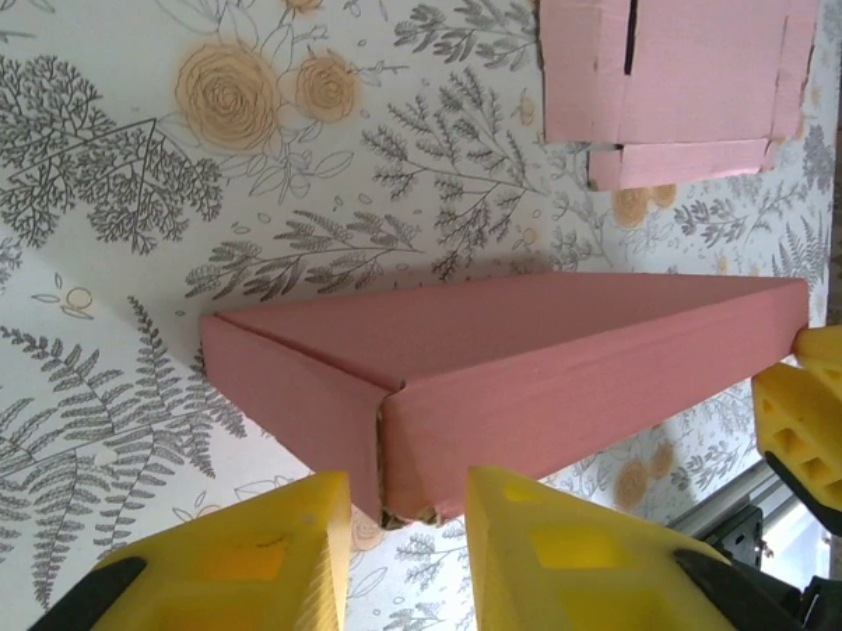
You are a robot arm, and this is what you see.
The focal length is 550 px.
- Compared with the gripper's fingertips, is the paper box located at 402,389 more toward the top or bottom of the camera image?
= Top
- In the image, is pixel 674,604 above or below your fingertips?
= Below
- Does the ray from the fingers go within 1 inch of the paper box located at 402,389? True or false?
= True
